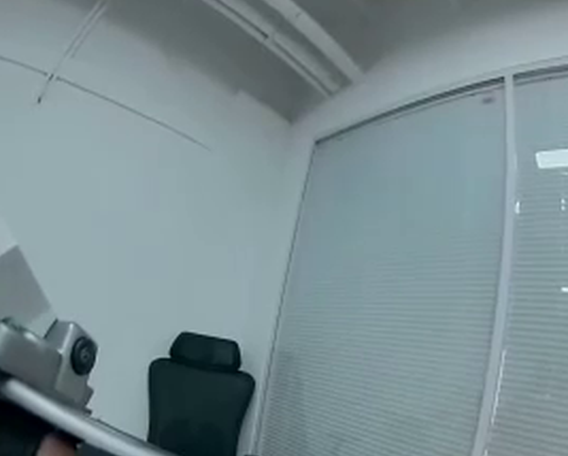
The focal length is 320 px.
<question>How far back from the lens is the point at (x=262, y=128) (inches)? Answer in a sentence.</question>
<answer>Relative to the camera, the point at (x=262, y=128) sits at a depth of 84.5 inches.</answer>
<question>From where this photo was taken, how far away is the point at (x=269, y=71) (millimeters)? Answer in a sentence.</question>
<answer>The depth of the point at (x=269, y=71) is 2272 millimeters.</answer>
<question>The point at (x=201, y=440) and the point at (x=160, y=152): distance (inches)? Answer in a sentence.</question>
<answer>From the point at (x=201, y=440) to the point at (x=160, y=152) it is 57.3 inches.</answer>
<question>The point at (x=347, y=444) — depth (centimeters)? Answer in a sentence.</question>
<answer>The z-distance from the camera to the point at (x=347, y=444) is 102.9 centimeters.</answer>
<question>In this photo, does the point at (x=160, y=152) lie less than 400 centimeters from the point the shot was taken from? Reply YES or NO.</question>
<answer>YES</answer>
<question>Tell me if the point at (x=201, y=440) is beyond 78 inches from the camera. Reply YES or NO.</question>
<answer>NO</answer>
